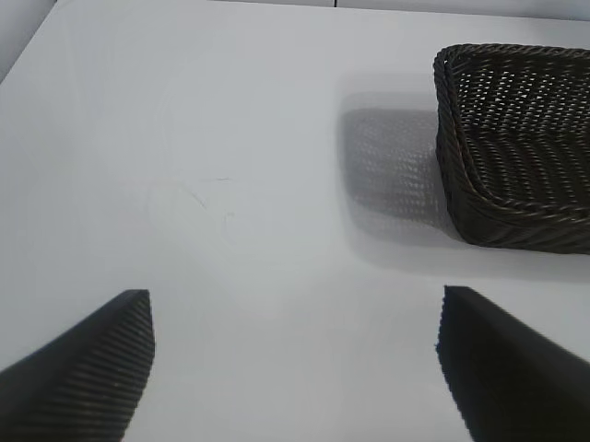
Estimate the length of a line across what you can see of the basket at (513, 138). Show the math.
Actual size ≈ 19.1 cm
Edge pixels: (512, 45), (512, 248)
Apparent size = 248 - 45 = 203 px
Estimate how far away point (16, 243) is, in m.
0.401
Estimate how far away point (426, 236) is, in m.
0.433
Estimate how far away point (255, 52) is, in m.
0.595
